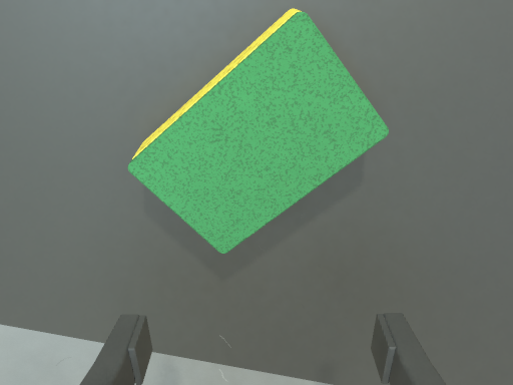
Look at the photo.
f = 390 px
[request] Horizontal alignment with pixel [181, 352] requires moving which way, left or right?
[reply] Left
[request] Must the jaws be moved left so they line up with pixel [48, 200]? (yes/no)
[reply] Yes
[request] What do the fingertips have to move, sideways, up/down and forward/back, to reach the sponge?
[reply] 1 mm to the left, then 60 mm up, then 47 mm forward
[request] Tell me the distance from the viewpoint to pixel [181, 352].
[reply] 257 mm
[request] What side-to-side motion aligns the claw with pixel [422, 8]?
[reply] 69 mm to the right
[request] How far is pixel [422, 8] displaced vertically from the end effector's aim, in the end effector frame?
[reply] 106 mm up
